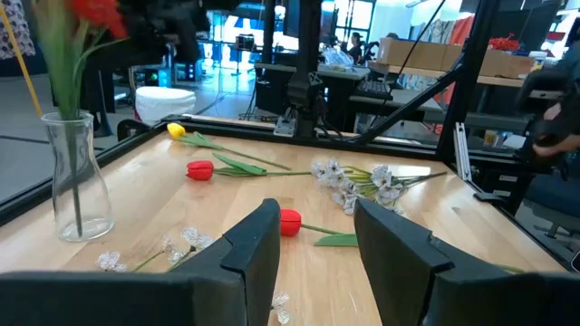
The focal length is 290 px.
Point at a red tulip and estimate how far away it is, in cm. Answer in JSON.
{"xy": [200, 167], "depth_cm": 51.5}
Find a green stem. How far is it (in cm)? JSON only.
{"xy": [304, 225], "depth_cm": 41.9}
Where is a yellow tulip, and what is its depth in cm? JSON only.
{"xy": [176, 129], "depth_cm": 68.9}
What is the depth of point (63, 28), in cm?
29.7
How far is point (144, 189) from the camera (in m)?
0.470
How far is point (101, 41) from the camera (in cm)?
32.0
